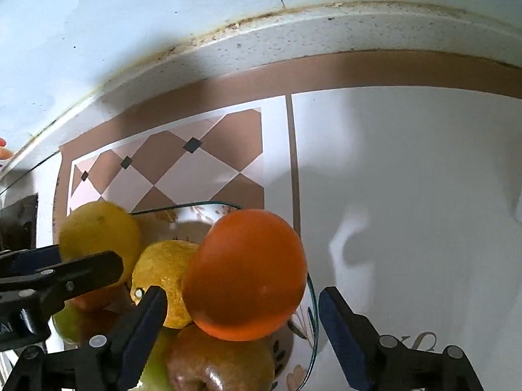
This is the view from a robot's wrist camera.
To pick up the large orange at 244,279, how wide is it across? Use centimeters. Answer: 4.8 centimeters.
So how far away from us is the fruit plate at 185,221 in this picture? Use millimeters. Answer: 174 millimeters.
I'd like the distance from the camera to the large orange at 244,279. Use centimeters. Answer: 9.4 centimeters.
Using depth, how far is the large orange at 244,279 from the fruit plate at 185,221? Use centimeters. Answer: 9.2 centimeters.
